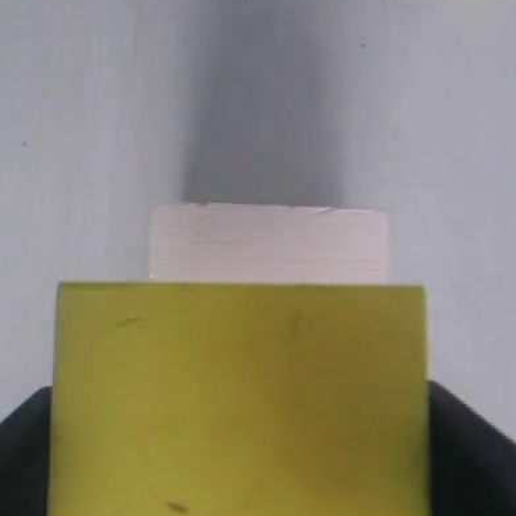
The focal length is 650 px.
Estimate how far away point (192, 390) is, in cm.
9.9
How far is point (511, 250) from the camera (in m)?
0.299
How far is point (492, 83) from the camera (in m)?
0.314
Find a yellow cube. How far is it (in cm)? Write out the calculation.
Location: (238, 436)
Edges: (51, 437), (427, 437)
Apparent span = 427 − 51 = 376 px
True span ≈ 5.7 cm
Distance from the camera = focal length × true span / apparent span = 650 × 5.7 / 376 = 9.9 cm
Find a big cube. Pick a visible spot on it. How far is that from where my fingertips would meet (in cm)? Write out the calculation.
Where the fingertips would meet: pixel (238, 435), depth ≈ 12.0 cm
Big cube: pixel (267, 244), depth ≈ 22.0 cm
Ahead = object depth − fingertip depth = 22.0 − 12.0 = 10.0 cm
Right of the fingertips ≈ 1.1 cm
Down from the fingertips ≈ -3.7 cm
Distance = √(ahead² + right² + down²) = √(10.0² + 1.1² + (-3.7)²) = 10.7 cm
